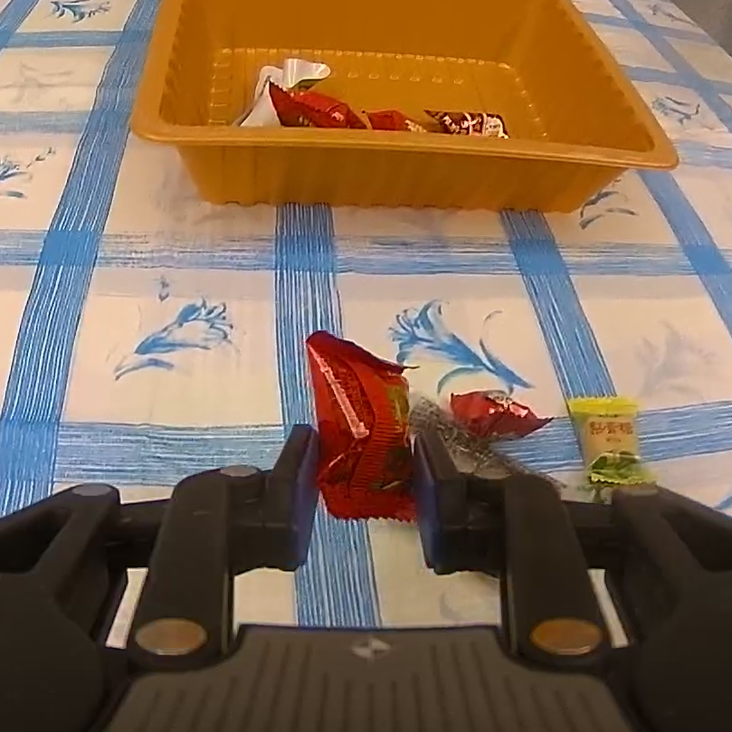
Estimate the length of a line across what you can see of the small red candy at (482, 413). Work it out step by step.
Physical size ≈ 3.3 cm
Edge pixels: (452, 413), (535, 413)
Size in the image = 535 − 452 = 83 px
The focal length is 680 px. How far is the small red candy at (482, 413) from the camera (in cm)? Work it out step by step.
Distance = focal length × physical size / size in the image = 680 × 3.3 / 83 = 27.0 cm
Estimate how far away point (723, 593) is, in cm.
6.2
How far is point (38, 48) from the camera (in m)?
0.425
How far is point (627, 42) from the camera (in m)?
0.564
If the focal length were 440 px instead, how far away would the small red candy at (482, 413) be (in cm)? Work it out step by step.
Distance = focal length × physical size / size in the image = 440 × 3.3 / 83 = 17.5 cm
